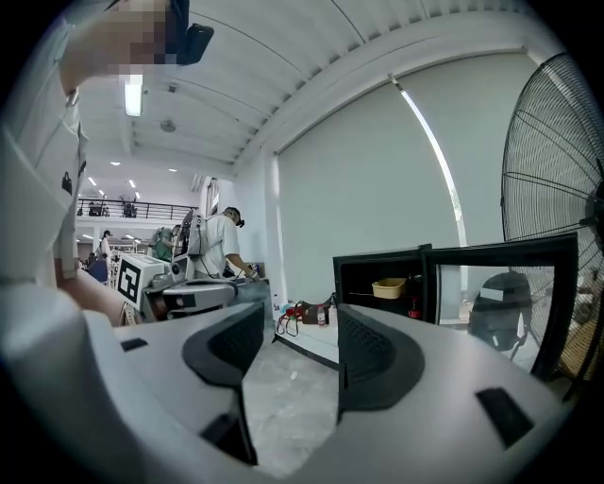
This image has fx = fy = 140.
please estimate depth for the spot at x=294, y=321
Roughly 1.321 metres.
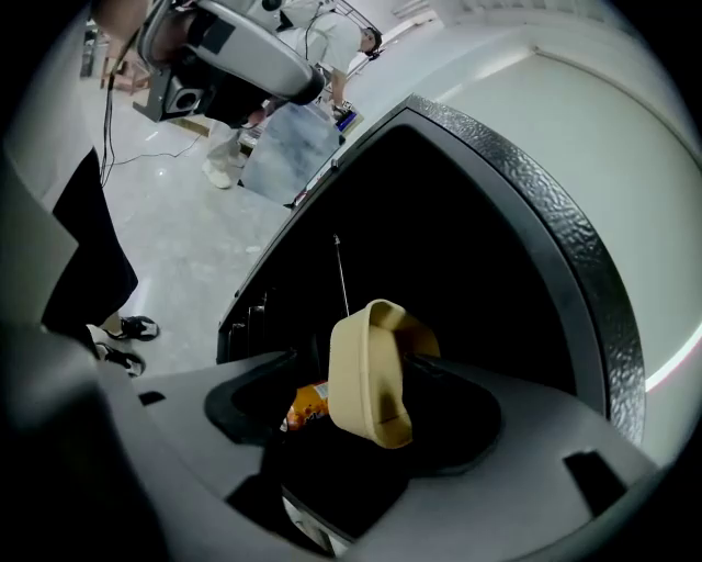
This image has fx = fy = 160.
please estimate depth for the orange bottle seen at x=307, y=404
Roughly 0.223 metres.
